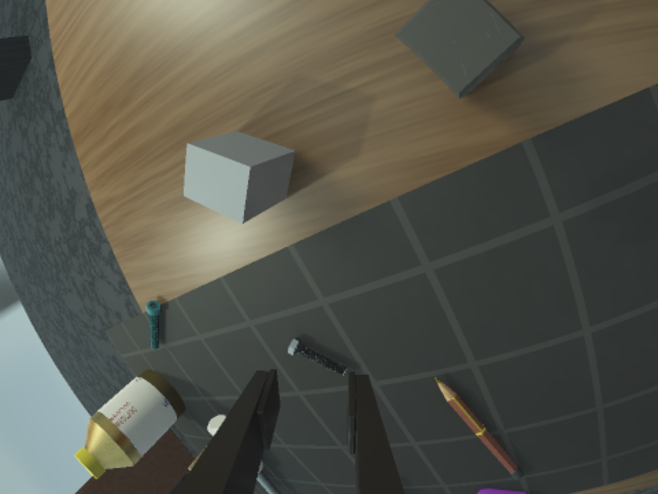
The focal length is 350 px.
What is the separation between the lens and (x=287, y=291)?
0.19 meters

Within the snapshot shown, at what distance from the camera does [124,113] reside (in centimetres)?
19.5

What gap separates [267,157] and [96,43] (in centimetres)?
18.1

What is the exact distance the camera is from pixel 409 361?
17.8 centimetres

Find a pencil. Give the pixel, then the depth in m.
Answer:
(480,430), 0.171 m

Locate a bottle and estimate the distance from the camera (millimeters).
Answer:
[130,423], 262 millimeters

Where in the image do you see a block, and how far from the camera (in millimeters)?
(237,174), 131 millimeters

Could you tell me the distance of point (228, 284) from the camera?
0.689ft

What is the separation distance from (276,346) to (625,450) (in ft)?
0.80

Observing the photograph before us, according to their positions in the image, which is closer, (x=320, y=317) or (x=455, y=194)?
(x=455, y=194)

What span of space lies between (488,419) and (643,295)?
0.11 metres

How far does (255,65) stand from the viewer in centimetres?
14.7

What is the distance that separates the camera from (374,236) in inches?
6.18

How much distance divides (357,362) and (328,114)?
0.13 metres

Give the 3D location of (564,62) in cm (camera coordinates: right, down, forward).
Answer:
(8.5, -6.7, 9.6)

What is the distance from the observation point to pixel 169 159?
192 mm

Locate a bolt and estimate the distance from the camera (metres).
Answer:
(315, 356), 0.196 metres

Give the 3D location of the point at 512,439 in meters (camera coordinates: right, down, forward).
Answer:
(0.109, 0.120, 0.174)

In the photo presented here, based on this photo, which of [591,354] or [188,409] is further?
[188,409]

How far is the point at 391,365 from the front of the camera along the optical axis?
18.4 centimetres
